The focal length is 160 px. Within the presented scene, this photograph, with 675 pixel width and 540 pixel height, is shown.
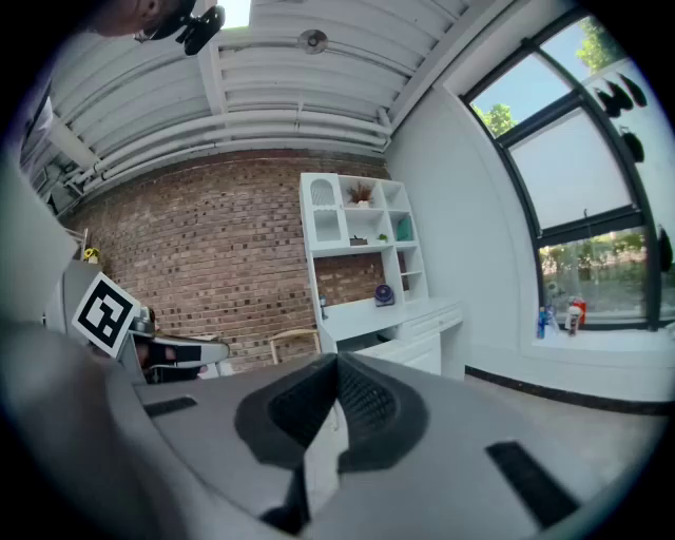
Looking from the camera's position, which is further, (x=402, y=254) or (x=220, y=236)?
(x=402, y=254)

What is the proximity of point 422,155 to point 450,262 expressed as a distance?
107.1 cm

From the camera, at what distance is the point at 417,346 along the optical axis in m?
0.537

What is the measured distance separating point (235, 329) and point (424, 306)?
1.482 meters

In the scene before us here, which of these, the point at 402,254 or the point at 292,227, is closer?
the point at 292,227

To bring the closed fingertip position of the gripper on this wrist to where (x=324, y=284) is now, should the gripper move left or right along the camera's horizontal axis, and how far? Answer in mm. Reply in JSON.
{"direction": "left", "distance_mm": 120}

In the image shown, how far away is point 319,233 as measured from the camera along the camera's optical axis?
1123mm

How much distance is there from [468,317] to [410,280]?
0.624m

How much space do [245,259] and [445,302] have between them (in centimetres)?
162.3

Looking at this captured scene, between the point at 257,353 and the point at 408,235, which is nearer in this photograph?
the point at 257,353

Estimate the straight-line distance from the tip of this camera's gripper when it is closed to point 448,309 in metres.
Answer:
1.148

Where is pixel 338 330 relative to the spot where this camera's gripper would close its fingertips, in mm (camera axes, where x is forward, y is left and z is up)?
(736, -3, -273)

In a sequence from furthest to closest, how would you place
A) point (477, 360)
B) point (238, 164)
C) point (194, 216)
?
point (238, 164)
point (194, 216)
point (477, 360)

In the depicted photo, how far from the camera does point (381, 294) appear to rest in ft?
4.379

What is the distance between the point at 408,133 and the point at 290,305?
2129mm

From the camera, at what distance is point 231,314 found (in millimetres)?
1132

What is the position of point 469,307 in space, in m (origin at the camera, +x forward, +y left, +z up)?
(1.043, -1.044, -0.288)

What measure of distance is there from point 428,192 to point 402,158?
0.577 meters

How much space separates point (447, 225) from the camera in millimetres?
1169

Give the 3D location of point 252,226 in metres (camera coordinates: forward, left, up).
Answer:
(1.267, 0.752, 0.395)

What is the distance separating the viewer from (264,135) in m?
1.235

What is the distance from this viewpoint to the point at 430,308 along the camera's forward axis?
970mm

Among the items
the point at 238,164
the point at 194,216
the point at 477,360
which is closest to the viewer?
the point at 477,360

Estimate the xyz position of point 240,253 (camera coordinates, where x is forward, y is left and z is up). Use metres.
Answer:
(1.214, 0.821, 0.149)

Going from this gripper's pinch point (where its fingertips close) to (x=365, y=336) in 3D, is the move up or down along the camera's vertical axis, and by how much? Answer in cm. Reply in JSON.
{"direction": "down", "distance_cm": 49.0}

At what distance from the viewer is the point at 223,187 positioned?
1.214 m

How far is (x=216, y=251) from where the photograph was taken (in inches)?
45.37
